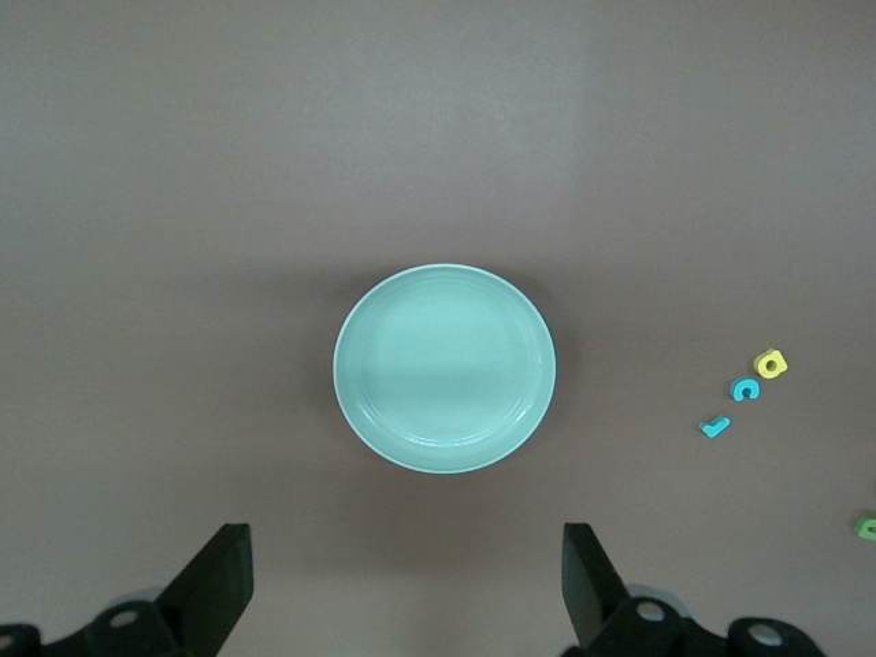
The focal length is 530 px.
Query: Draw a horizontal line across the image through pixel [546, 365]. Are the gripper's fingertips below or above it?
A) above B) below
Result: B
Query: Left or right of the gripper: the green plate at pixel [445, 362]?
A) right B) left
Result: A
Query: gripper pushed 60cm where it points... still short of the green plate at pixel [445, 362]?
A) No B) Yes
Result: A
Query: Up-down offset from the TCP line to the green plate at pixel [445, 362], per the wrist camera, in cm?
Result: up: 0.8cm
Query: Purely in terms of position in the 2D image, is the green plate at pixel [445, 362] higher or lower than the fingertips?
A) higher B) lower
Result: A
